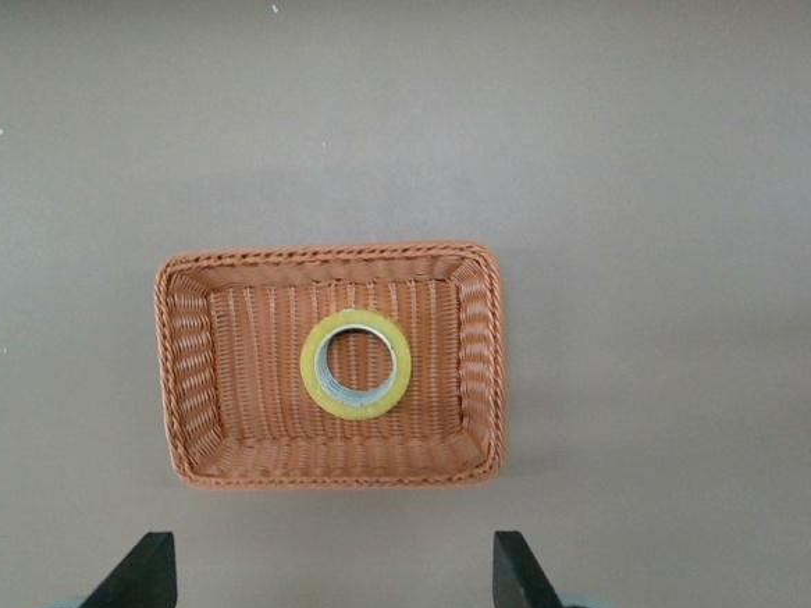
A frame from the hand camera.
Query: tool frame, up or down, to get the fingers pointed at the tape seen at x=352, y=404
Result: down
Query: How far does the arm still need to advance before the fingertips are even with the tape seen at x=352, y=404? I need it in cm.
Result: 40.4
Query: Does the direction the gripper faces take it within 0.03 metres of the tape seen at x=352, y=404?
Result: No.
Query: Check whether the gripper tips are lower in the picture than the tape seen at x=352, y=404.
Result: Yes.
